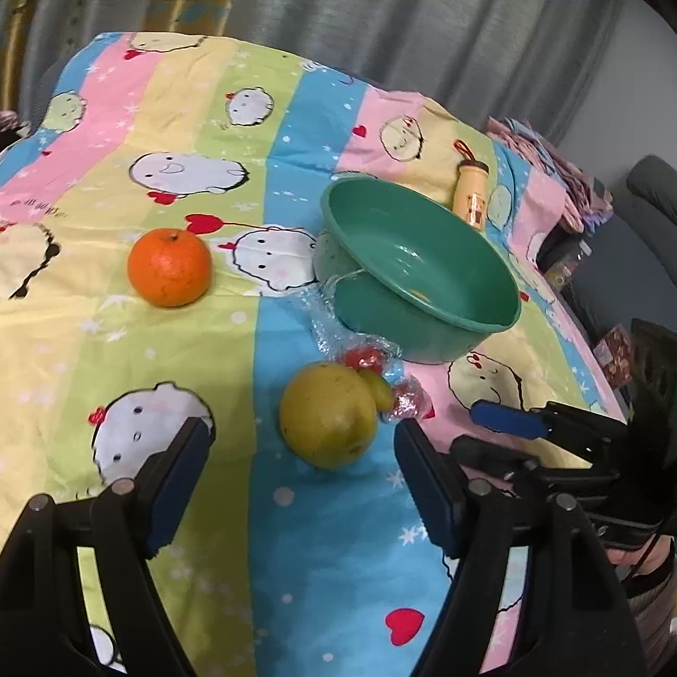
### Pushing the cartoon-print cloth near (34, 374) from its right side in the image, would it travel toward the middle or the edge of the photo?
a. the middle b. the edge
b

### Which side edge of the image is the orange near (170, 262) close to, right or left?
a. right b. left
b

